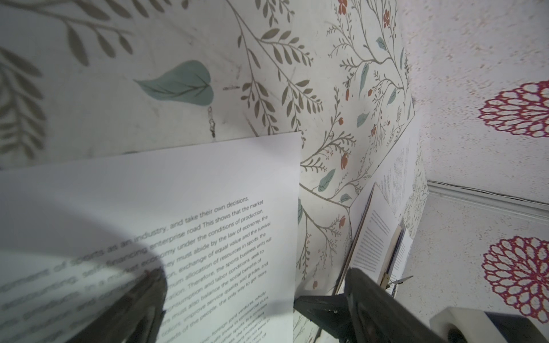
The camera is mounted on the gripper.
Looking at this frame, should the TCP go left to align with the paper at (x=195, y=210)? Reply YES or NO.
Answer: YES.
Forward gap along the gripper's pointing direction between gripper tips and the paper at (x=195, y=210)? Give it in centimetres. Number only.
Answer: 2.4
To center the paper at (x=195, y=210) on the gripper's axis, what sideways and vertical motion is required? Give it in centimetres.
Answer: 3.4 to the left, then 2.2 up
